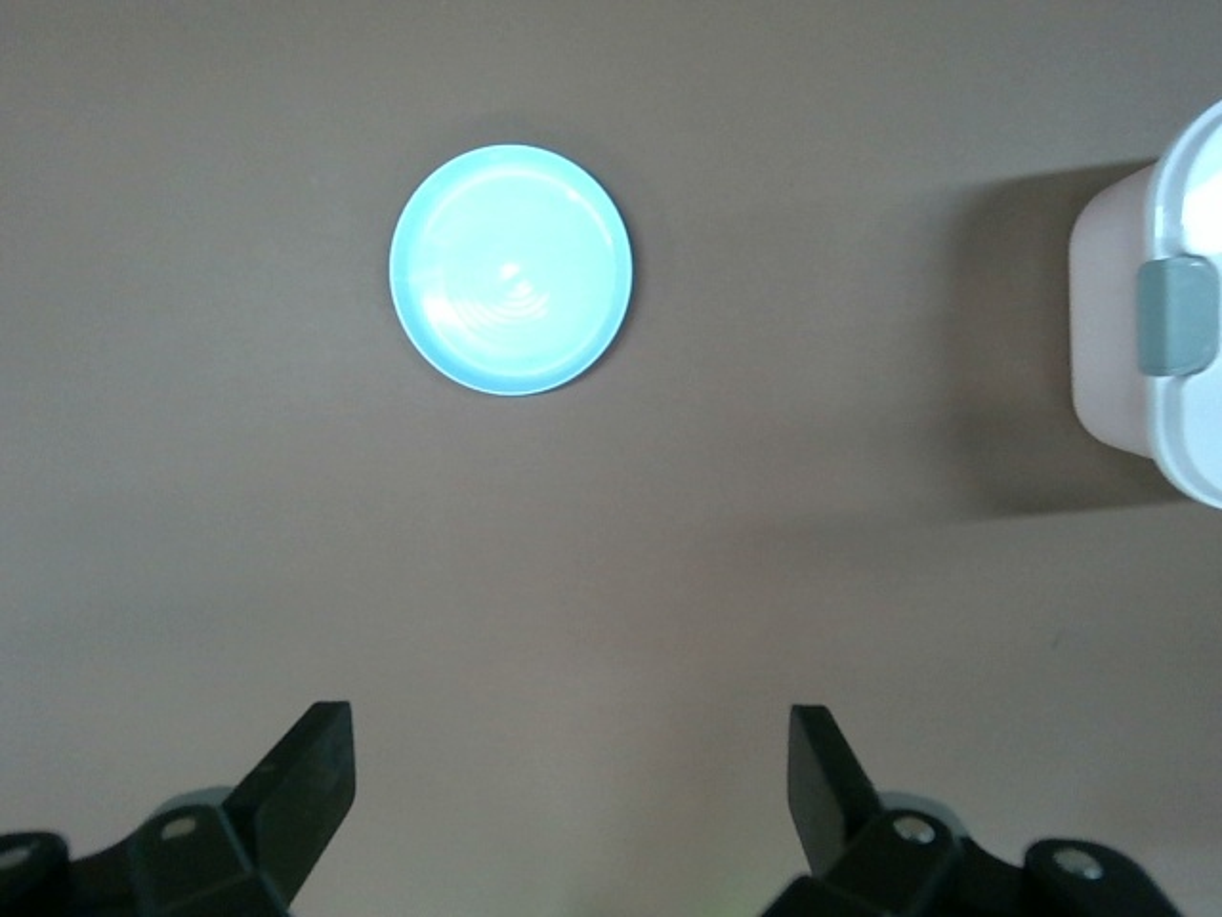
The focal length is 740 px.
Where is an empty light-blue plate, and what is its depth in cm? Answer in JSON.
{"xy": [512, 268], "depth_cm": 57.2}
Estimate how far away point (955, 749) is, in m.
0.62
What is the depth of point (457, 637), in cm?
62.3
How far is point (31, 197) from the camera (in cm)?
58.6
